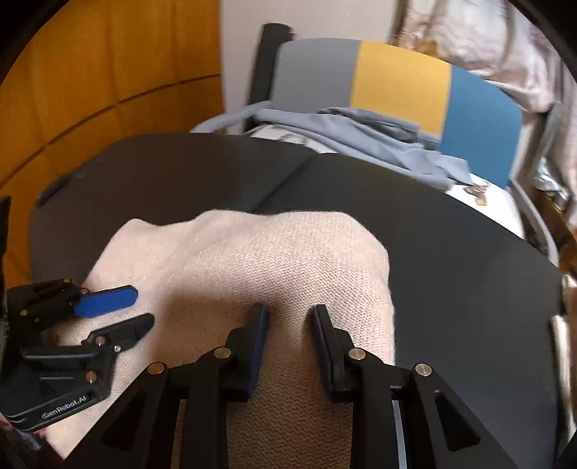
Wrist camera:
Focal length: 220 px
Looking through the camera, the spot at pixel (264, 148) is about 40.2 centimeters away.
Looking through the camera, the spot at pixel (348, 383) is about 6.6 centimeters away.
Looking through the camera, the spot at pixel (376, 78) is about 60.4 centimeters away.
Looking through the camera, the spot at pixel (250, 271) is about 12.9 centimeters away.
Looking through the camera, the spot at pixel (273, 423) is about 7.6 centimeters away.
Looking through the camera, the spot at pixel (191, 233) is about 18.2 centimeters away.
